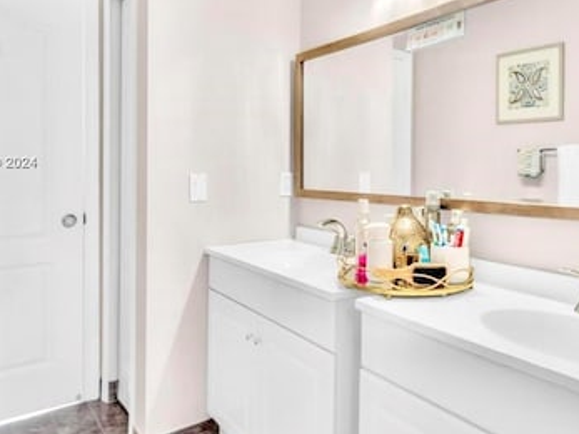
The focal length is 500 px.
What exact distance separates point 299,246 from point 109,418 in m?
1.25

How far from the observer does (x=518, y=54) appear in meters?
1.37

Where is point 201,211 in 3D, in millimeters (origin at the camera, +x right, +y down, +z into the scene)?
(-357, -34, 2167)

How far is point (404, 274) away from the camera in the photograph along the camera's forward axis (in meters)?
1.37

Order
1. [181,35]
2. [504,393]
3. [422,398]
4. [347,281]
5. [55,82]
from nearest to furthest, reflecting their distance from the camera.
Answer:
[504,393], [422,398], [347,281], [181,35], [55,82]

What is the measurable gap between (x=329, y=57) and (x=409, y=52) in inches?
19.2

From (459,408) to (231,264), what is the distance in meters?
1.12

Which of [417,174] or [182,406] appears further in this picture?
[182,406]

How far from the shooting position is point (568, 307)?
1228 millimetres

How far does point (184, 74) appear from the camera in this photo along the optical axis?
207 centimetres

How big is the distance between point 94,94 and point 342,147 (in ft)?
4.42

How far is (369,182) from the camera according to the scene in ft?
6.47

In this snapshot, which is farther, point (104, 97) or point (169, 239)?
point (104, 97)

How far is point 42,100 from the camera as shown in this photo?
8.26ft

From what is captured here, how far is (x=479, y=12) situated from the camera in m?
1.47

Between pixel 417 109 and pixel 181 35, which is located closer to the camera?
pixel 417 109

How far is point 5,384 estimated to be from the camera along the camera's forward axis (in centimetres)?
260

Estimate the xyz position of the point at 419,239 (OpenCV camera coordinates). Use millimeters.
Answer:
(412, 68, 1536)

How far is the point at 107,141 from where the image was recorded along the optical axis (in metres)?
2.62

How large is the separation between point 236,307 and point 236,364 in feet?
0.69

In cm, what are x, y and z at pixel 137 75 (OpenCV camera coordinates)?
(-62, -59, 211)

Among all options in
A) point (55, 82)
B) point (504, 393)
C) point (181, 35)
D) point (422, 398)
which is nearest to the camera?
point (504, 393)

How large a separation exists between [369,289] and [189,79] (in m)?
1.21
